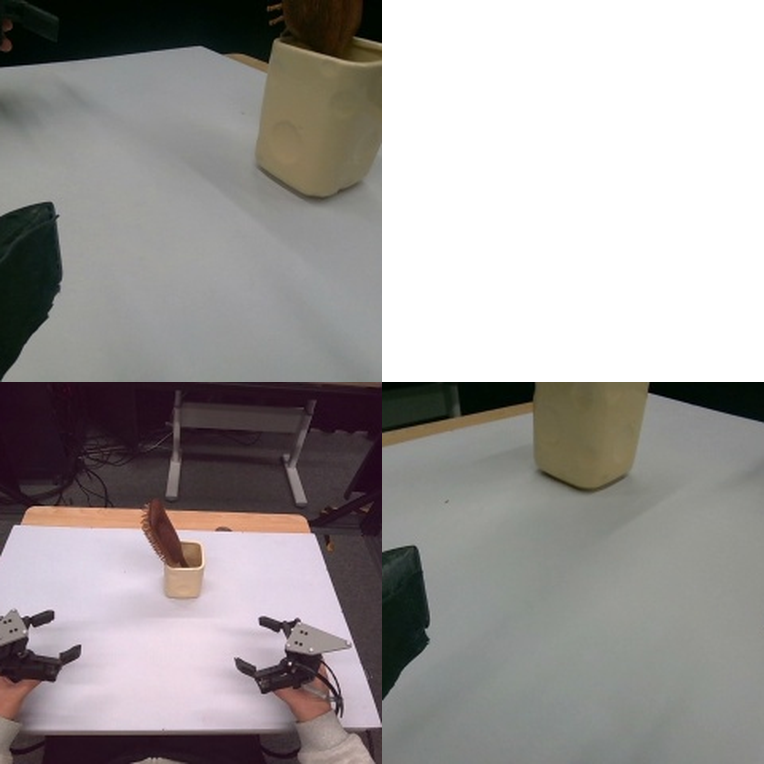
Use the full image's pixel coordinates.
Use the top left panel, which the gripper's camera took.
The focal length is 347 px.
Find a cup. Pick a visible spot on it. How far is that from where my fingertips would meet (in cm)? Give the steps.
Where the fingertips would meet: pixel (223, 217), depth ≈ 11.2 cm
Cup: pixel (328, 112), depth ≈ 23.2 cm
Ahead = object depth - fingertip depth = 23.2 - 11.2 = 12.0 cm
Right of the fingertips ≈ 8.0 cm
Down from the fingertips ≈ -6.2 cm
Distance = √(ahead² + right² + down²) = √(12.0² + 8.0² + (-6.2)²) = 15.7 cm
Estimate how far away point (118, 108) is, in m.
0.412
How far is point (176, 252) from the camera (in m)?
0.225
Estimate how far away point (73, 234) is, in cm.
23.5
